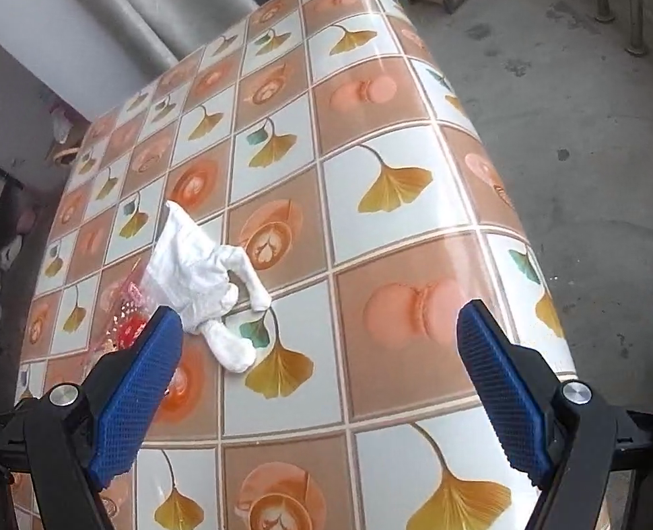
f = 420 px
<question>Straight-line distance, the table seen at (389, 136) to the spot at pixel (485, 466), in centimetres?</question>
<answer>Around 22.6 cm.</answer>
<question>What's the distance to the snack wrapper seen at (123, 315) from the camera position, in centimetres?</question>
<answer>Around 36.0 cm.</answer>
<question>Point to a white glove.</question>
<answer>(200, 281)</answer>
